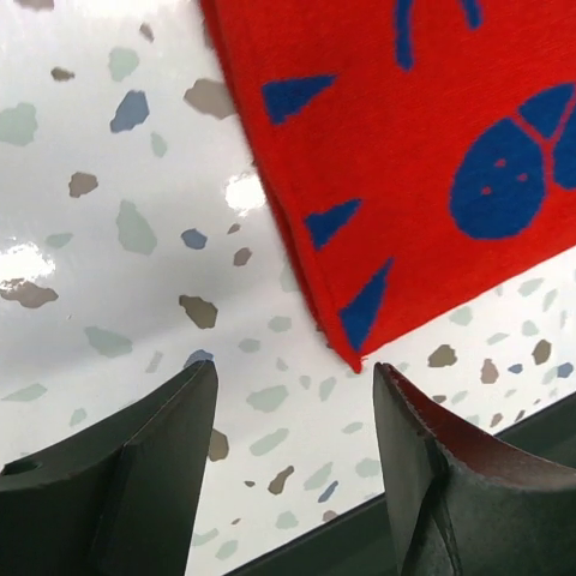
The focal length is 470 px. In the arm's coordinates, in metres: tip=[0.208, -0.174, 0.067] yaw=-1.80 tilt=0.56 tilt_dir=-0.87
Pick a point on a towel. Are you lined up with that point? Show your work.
Towel: pixel (443, 143)
Where the gripper would land: (248, 298)
Offset right in the image ≈ 0.085 m
Offset up in the image ≈ 0.062 m
Image right, in the arm's axes = (cos(yaw), sin(yaw)) = (cos(-1.80), sin(-1.80)) = (-0.227, -0.974)
Image up, in the arm's axes = (-sin(yaw), cos(yaw)) = (0.974, -0.227)
Move = offset right · image right + offset up · image up = 0.085 · (-0.227, -0.974) + 0.062 · (0.974, -0.227) = (0.041, -0.097) m
Target = tip + move = (0.208, -0.174) + (0.041, -0.097) = (0.249, -0.271) m
Distance to move = √(0.041² + (-0.097)²) = 0.105 m
Lined up (within 0.02 m)? 0.105 ≥ 0.02, so no
